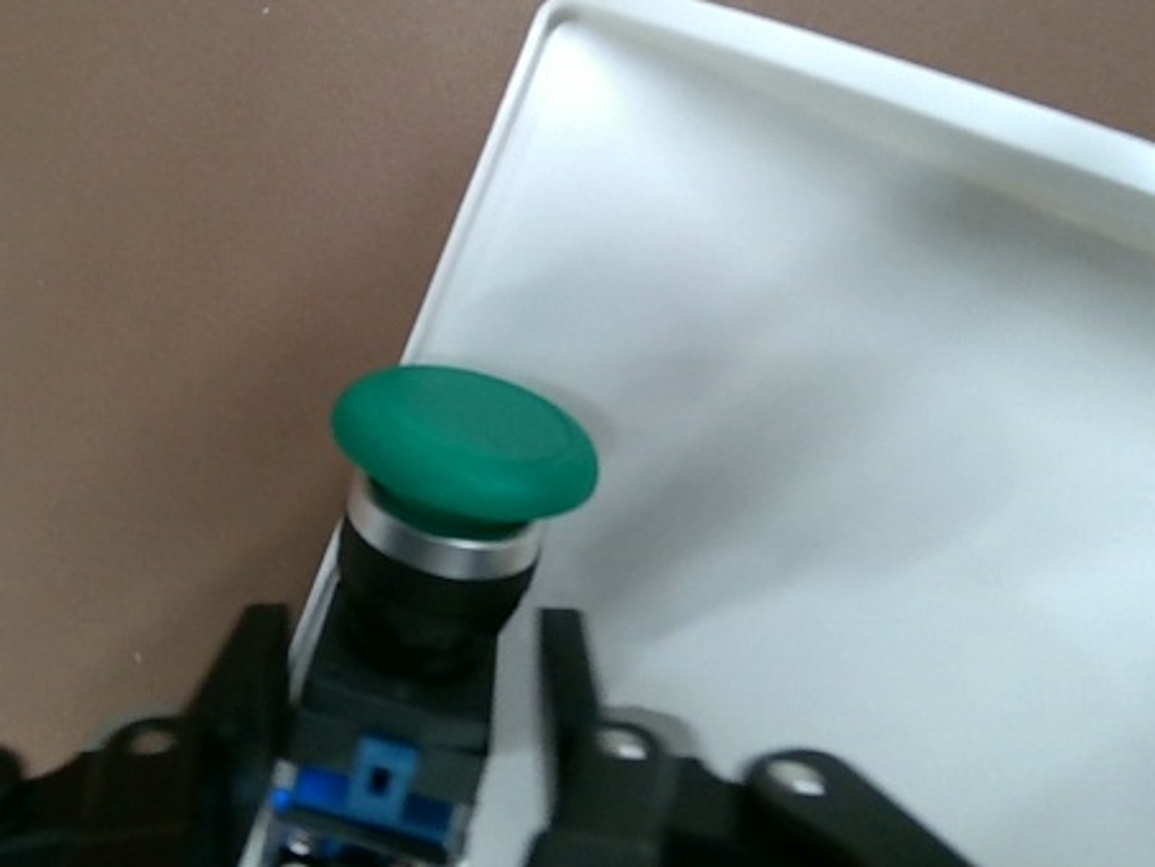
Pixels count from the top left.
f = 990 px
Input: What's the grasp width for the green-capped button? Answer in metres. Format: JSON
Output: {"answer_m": 0.039}
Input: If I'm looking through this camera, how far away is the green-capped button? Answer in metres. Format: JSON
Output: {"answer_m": 0.139}
